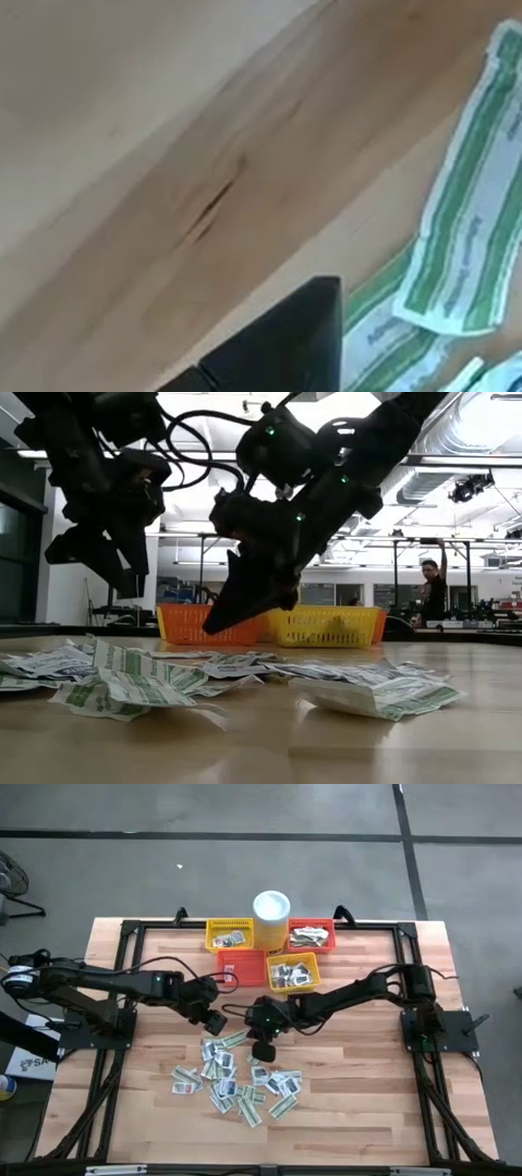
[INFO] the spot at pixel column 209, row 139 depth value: 16.6 cm
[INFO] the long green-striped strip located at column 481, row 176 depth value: 18.4 cm
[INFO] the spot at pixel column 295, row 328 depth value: 8.5 cm
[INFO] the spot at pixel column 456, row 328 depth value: 18.5 cm
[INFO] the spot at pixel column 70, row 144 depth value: 15.8 cm
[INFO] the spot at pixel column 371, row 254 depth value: 17.8 cm
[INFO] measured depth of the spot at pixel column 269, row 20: 16.6 cm
